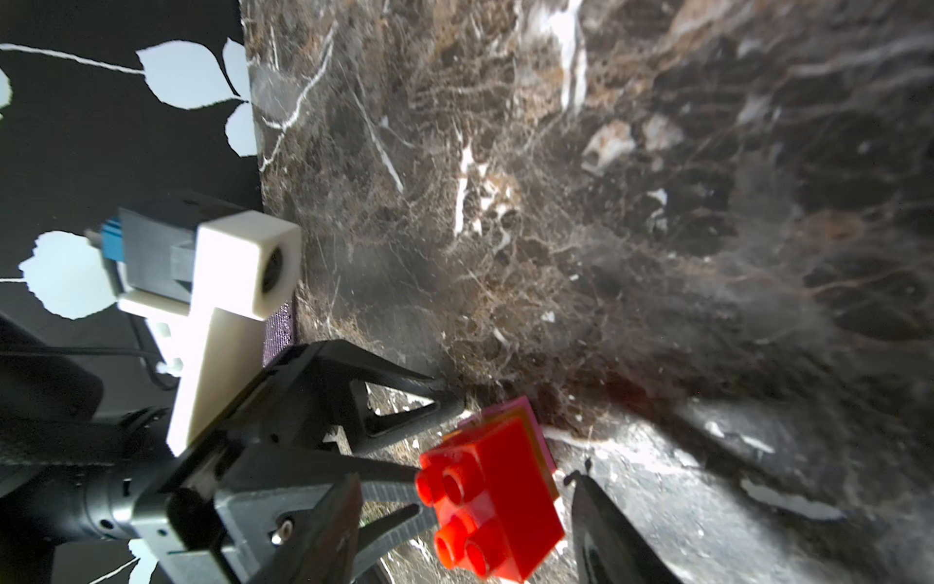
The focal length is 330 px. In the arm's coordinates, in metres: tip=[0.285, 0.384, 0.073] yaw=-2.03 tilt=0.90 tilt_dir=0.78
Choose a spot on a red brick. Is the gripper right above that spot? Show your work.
Red brick: pixel (501, 500)
Spot straight below the gripper: (515, 454)
Gap right in the picture ≈ 0.002 m
Gap up in the picture ≈ -0.011 m
Picture right, in the arm's axes = (cos(yaw), sin(yaw)) = (cos(-2.03), sin(-2.03)) = (-0.443, -0.896)
Picture up, in the arm's axes = (-sin(yaw), cos(yaw)) = (0.896, -0.443)
Move = gap right × picture right + gap up × picture up = 0.002 × (-0.443, -0.896) + (-0.011) × (0.896, -0.443) = (-0.011, 0.003) m
Target = tip + move = (0.285, 0.384) + (-0.011, 0.003) = (0.274, 0.387) m
Length of the move = √((-0.011)² + 0.003²) = 0.011 m
Lined up (within 0.02 m)? 0.011 < 0.02, so yes
